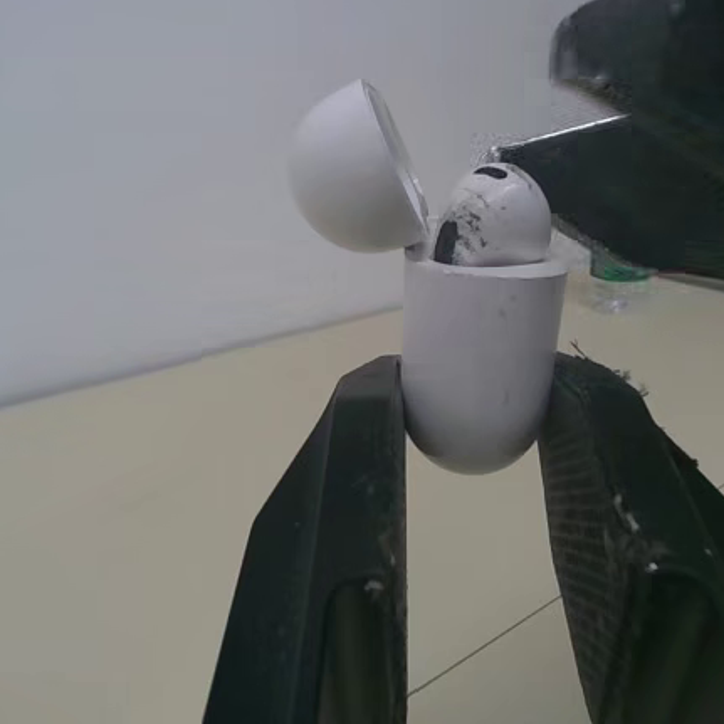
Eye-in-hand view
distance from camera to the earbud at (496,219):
7.9 cm.
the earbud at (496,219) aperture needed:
1.3 cm.
